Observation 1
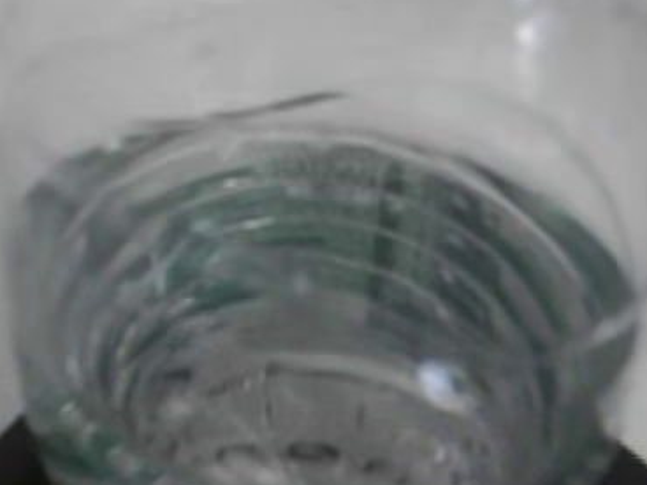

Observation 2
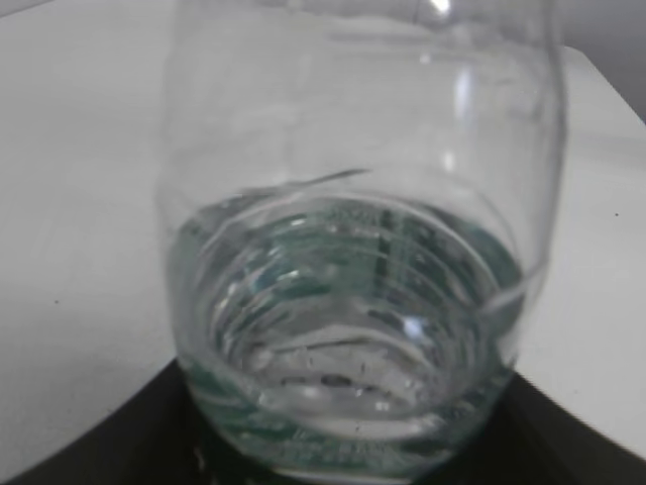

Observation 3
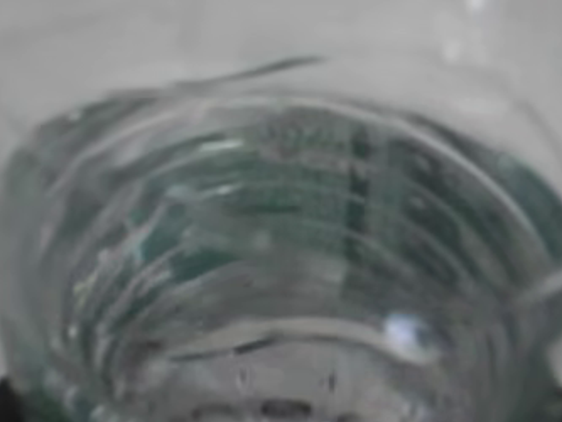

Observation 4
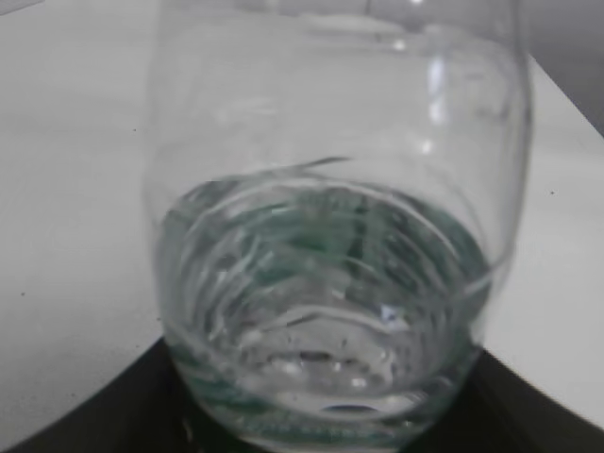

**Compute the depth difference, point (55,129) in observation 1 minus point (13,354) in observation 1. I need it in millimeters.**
Depth-wise, point (55,129) in observation 1 exceeds point (13,354) in observation 1 by 64 millimetres.

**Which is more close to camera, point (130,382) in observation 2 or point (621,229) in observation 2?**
Of point (130,382) in observation 2 and point (621,229) in observation 2, the shallower in depth is point (130,382) in observation 2.

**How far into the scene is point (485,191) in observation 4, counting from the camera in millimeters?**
Seen from the camera, point (485,191) in observation 4 lies at a depth of 268 millimetres.

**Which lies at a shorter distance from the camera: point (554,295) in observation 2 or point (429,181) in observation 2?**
Between point (554,295) in observation 2 and point (429,181) in observation 2, the lens is nearest to point (554,295) in observation 2.

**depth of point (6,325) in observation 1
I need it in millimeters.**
The distance between the lens and point (6,325) in observation 1 is 190 millimetres.

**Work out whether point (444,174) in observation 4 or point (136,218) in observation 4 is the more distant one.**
Ranking point (444,174) in observation 4 and point (136,218) in observation 4 by depth, the farther comes out as point (444,174) in observation 4.

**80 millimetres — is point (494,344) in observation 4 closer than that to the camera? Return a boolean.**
False

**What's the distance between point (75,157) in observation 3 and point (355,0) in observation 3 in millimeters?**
The straight-line distance between point (75,157) in observation 3 and point (355,0) in observation 3 is 141 millimetres.

